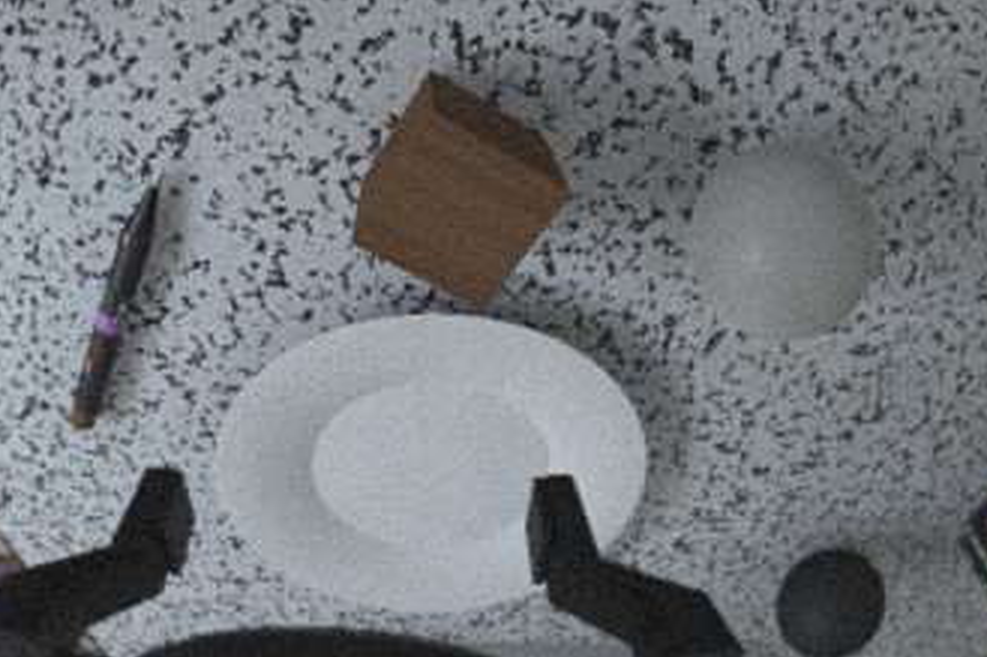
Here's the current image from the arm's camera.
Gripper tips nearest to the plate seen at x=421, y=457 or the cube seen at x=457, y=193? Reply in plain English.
Of the plate seen at x=421, y=457 and the cube seen at x=457, y=193, the one the claw is nearest to is the cube.
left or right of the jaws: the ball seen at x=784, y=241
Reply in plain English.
With the gripper as reference, the ball seen at x=784, y=241 sits to the right.
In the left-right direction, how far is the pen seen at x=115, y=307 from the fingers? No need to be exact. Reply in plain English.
Compared with the fingertips, the pen seen at x=115, y=307 sits off to the side by 9 centimeters left.
